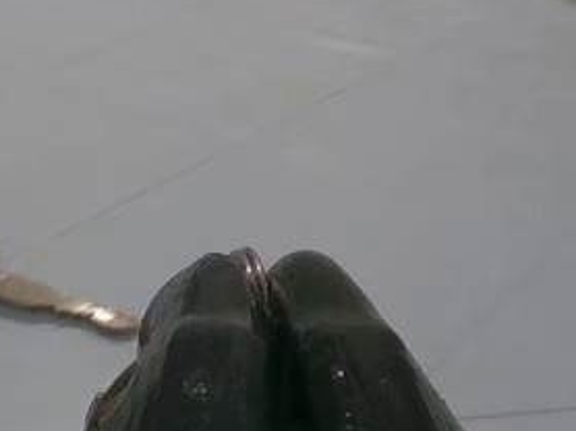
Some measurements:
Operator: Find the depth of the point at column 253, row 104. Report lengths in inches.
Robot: 12.8 inches.
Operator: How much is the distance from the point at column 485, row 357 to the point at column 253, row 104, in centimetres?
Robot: 15.7 centimetres.
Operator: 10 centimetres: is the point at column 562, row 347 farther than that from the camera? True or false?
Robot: True.
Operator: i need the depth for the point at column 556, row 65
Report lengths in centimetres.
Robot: 39.2 centimetres.
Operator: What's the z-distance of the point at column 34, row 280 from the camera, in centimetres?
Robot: 21.3 centimetres.
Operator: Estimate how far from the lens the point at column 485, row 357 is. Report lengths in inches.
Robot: 8.0 inches.
